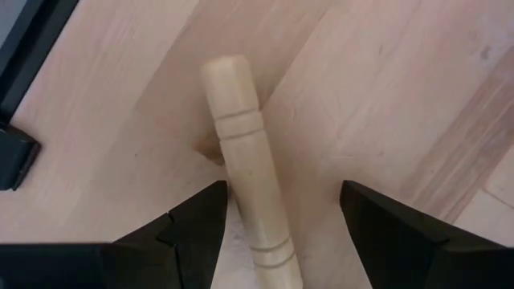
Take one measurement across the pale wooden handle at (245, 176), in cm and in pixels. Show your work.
True span ≈ 1.9 cm
Edge pixels: (228, 181), (274, 169)
Apparent span = √((274 − 228)² + (181 − 169)²) = 48 px
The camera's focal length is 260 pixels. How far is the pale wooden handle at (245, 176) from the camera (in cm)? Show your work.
Distance from the camera = focal length × true span ÷ apparent span = 260 × 1.9 ÷ 48 = 10.3 cm
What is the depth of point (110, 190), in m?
0.121
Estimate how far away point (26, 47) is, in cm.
11.8
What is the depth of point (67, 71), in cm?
11.9
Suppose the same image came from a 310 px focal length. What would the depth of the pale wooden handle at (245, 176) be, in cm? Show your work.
Distance from the camera = focal length × true span ÷ apparent span = 310 × 1.9 ÷ 48 = 12.3 cm
